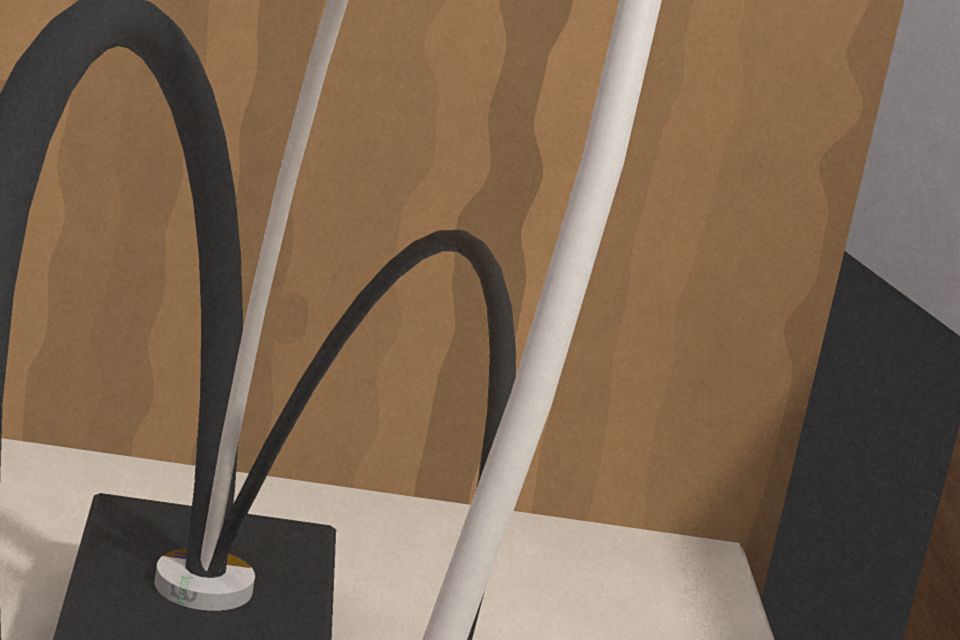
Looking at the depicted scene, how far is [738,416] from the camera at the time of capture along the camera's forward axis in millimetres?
761

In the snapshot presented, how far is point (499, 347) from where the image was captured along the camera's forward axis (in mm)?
386

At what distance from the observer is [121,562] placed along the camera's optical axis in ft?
2.054

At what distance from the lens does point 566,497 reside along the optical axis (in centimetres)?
76.9

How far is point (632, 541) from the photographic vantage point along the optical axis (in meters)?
0.763

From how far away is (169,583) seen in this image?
61.0cm

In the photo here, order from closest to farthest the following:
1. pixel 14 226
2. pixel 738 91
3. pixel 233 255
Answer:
pixel 14 226
pixel 233 255
pixel 738 91

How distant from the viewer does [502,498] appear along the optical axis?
0.780 ft

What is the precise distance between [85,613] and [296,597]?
0.060 meters

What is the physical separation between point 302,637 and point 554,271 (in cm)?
37.9

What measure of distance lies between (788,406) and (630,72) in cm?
52.8

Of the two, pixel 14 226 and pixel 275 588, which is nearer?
pixel 14 226

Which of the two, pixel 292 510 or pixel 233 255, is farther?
pixel 292 510

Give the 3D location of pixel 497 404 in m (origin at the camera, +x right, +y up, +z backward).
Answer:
(0.003, -0.014, -0.370)

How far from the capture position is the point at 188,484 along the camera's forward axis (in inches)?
29.32

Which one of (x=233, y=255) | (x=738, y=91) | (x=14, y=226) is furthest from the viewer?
(x=738, y=91)

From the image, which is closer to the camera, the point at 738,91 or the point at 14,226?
the point at 14,226

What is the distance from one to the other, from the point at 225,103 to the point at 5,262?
36.4 cm

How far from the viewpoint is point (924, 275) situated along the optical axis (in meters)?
3.740

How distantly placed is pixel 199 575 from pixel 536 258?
17.9 centimetres

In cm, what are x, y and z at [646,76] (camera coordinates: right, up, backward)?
(5.2, 7.6, -72.0)

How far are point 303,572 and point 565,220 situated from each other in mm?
411

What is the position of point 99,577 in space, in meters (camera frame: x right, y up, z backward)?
(-0.102, -0.069, -0.616)
